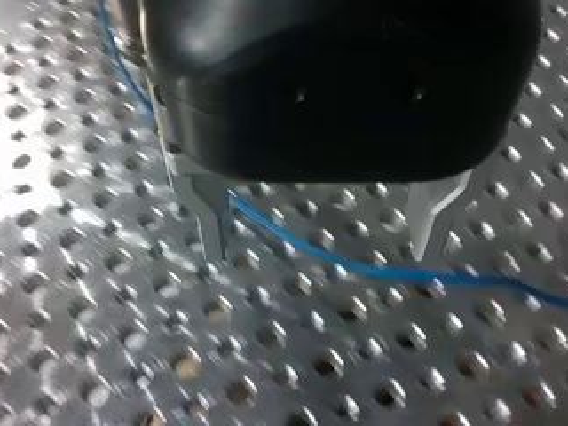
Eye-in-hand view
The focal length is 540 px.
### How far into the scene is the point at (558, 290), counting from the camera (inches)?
That's 7.2 in.

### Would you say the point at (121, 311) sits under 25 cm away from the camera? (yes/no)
yes

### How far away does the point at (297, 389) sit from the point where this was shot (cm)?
16.5 cm from the camera.

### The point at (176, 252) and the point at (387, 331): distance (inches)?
3.1 in or so.

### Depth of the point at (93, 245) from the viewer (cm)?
Close to 19.5 cm.

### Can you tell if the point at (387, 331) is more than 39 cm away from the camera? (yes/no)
no

